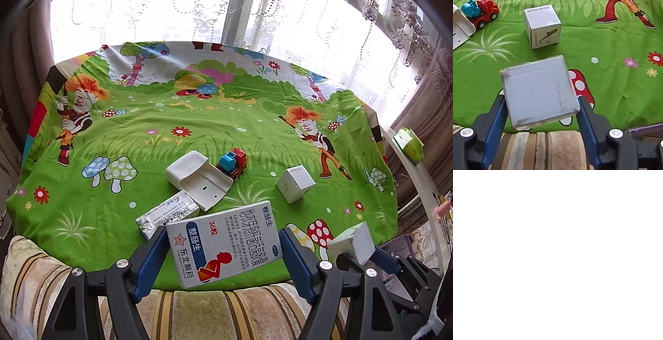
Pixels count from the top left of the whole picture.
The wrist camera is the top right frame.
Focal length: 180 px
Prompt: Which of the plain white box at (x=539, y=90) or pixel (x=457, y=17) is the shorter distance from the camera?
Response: The plain white box at (x=539, y=90).

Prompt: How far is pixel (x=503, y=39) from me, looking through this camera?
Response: 25 centimeters.

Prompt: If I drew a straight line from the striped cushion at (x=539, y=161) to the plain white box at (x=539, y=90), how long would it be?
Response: 6 centimeters.

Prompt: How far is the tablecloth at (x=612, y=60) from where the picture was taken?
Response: 24 centimeters.

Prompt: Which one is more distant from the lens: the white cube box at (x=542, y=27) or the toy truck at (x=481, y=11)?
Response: The toy truck.

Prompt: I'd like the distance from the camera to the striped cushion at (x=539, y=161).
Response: 13 centimeters.

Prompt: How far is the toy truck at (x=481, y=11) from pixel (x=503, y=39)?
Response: 6 centimeters.

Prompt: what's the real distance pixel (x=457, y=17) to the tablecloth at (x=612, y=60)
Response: 26 centimeters.

